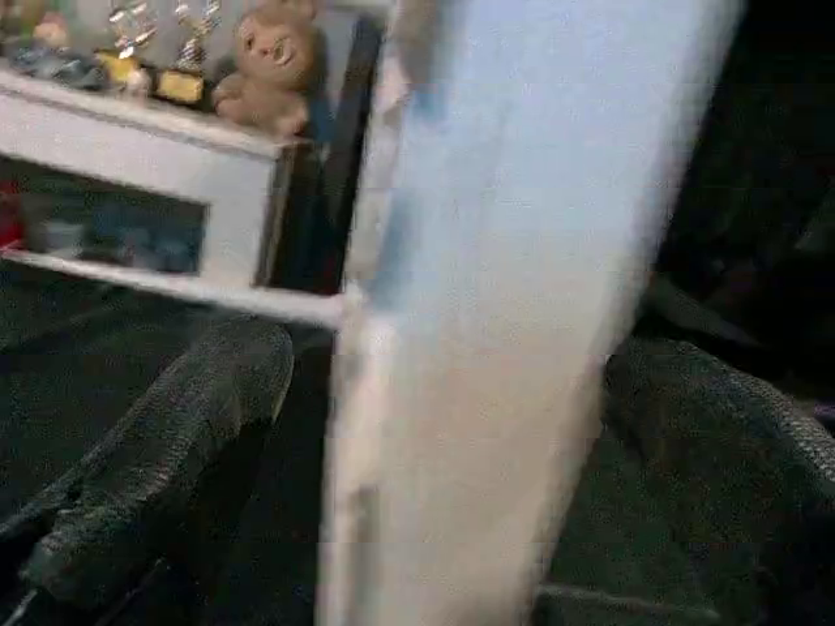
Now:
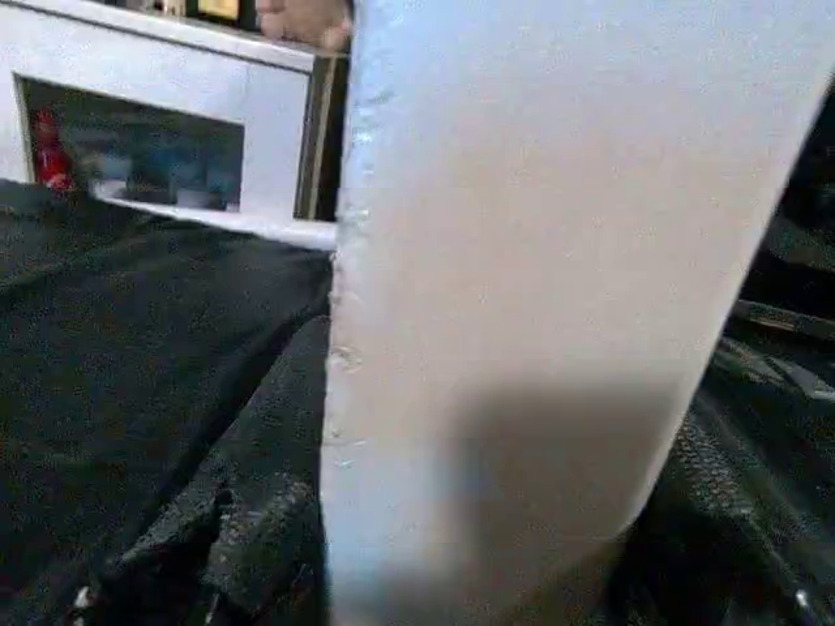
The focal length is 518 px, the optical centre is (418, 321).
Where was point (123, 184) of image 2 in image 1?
[75, 246]
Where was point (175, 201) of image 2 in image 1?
[128, 263]
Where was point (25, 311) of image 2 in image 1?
[3, 377]
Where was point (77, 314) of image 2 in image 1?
[56, 380]
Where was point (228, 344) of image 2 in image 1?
hidden
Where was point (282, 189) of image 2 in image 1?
[240, 261]
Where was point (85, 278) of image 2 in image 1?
[57, 345]
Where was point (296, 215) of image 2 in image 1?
[252, 285]
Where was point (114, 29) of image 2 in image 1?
[86, 110]
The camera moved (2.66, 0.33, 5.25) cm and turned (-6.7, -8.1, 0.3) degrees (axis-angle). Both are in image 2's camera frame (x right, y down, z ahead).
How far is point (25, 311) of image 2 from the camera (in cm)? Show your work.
Same point in image 1: (3, 377)
Lens distortion: small
With the camera's turn undone = (3, 377) rotated by (6.7, 8.1, -0.3) degrees = (114, 316)
Parallax in x = 114 − 25 = 89 px
Pixels from centre = 114 − 418 = -304 px
Depth = (focal length × move right − pixels from centre × move ahead) / parallax = (518 × 2.66 − (-304) × 5.25) / 89 = (1377.88 − (-1596)) / 89 = 2973.88 / 89 = 33.4 cm
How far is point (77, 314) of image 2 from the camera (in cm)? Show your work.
Same point in image 1: (56, 380)
Lens distortion: small
With the camera's turn undone = (56, 380) rotated by (6.7, 8.1, -0.3) degrees = (158, 318)
Parallax in x = 158 − 77 = 81 px
Pixels from centre = 158 − 418 = -260 px
Depth = (focal length × move right − pixels from centre × move ahead) / parallax = (518 × 2.66 − (-260) × 5.25) / 81 = (1377.88 − (-1365)) / 81 = 2742.88 / 81 = 33.9 cm
